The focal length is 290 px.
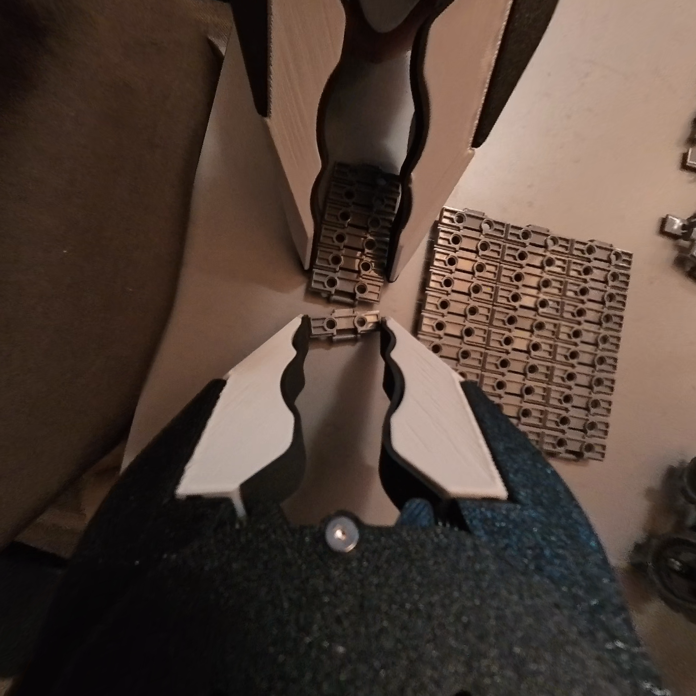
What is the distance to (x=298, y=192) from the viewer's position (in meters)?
0.122

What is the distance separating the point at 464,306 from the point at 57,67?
0.211 metres

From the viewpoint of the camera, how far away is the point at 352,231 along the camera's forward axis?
0.156 meters

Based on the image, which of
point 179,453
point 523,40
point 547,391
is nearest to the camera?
point 179,453

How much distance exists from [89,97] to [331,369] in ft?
0.540

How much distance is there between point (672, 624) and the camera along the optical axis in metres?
0.164

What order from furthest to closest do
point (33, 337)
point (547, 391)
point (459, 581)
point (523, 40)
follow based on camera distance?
1. point (547, 391)
2. point (33, 337)
3. point (523, 40)
4. point (459, 581)

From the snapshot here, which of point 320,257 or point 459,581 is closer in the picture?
point 459,581

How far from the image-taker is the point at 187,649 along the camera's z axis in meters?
0.040

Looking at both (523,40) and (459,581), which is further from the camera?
(523,40)

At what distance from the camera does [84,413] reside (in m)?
0.134

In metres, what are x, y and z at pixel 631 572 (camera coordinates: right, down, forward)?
(0.159, 0.126, 0.164)

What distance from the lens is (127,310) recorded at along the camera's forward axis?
0.140 meters

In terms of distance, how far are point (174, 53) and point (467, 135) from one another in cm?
15.7

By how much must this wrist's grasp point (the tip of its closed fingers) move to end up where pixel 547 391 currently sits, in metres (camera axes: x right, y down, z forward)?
(0.109, 0.038, 0.007)

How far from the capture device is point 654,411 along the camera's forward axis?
171 mm

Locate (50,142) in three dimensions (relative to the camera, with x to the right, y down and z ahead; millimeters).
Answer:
(-124, -85, 121)

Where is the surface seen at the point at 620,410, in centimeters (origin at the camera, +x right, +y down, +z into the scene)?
(15.8, 3.6, 16.9)

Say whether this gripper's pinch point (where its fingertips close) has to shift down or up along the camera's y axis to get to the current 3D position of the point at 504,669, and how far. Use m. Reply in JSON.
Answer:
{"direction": "down", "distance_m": 0.057}

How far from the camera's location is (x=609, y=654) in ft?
0.136

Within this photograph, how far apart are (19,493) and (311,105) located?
195mm

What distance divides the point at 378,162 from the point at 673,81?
7.73 inches

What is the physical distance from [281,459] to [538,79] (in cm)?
25.1

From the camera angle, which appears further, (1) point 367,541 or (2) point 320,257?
(2) point 320,257

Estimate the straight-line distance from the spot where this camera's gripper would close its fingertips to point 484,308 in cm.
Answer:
7.6

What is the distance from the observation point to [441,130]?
0.354 feet

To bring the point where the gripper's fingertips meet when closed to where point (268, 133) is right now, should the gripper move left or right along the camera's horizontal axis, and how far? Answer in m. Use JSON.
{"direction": "left", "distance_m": 0.030}
